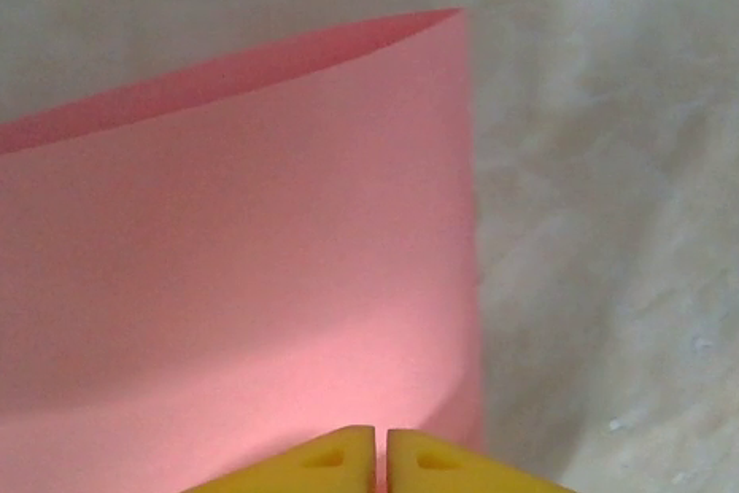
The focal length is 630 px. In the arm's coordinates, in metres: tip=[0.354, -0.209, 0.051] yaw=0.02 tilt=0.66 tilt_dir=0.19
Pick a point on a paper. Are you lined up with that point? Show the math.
Paper: pixel (162, 280)
Where the gripper would land if lowered vertically: (274, 363)
Gap right in the image ≈ -0.019 m
Gap up in the image ≈ 0.022 m
Image right, in the arm's axes = (cos(yaw), sin(yaw)) = (cos(0.02), sin(0.02)) = (1.000, 0.020)
Image up, in the arm's axes = (-sin(yaw), cos(yaw)) = (-0.020, 1.000)
Move = gap right * image right + gap up * image up = -0.019 * (1.000, 0.020) + 0.022 * (-0.020, 1.000) = (-0.019, 0.022) m
Goal = tip + move = (0.354, -0.209) + (-0.019, 0.022) = (0.335, -0.187) m
Distance to move = sqrt((-0.019)^2 + 0.022^2) = 0.029 m
Lined up (within 0.02 m)? 0.029 >= 0.02, so no
